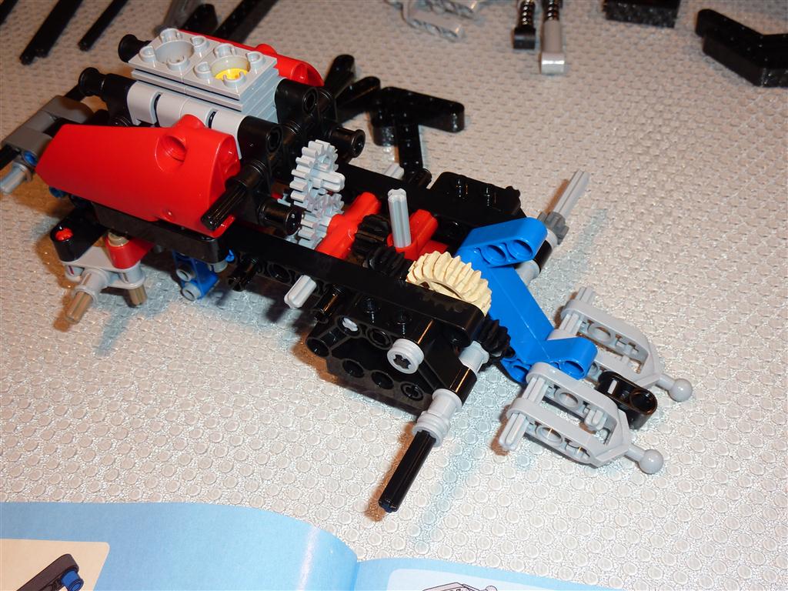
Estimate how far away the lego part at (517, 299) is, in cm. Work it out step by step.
Opposite edges: (512, 219), (575, 379)
Real size ≈ 4.2 cm
Apparent size = sqrt((575 - 512)^2 + (379 - 219)^2) = 172 px
Focal length ≈ 960 px
Distance from the camera = focal length * real size / apparent size = 960 * 4.2 / 172 = 23.4 cm
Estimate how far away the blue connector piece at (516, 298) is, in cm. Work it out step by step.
Opposite edges: (513, 219), (577, 379)
Real size ≈ 4.2 cm
Apparent size = sqrt((577 - 513)^2 + (379 - 219)^2) = 172 px
Distance from the camera = focal length * real size / apparent size = 960 * 4.2 / 172 = 23.4 cm
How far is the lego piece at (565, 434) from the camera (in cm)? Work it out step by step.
Opposite edges: (499, 432), (663, 461)
Real size ≈ 4.0 cm
Apparent size = sqrt((663 - 499)^2 + (461 - 432)^2) = 167 px
Distance from the camera = focal length * real size / apparent size = 960 * 4.0 / 167 = 23.0 cm
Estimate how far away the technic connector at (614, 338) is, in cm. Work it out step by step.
Opposite edges: (567, 301), (686, 400)
Real size ≈ 4.0 cm
Apparent size = sqrt((686 - 567)^2 + (400 - 301)^2) = 155 px
Distance from the camera = focal length * real size / apparent size = 960 * 4.0 / 155 = 24.8 cm
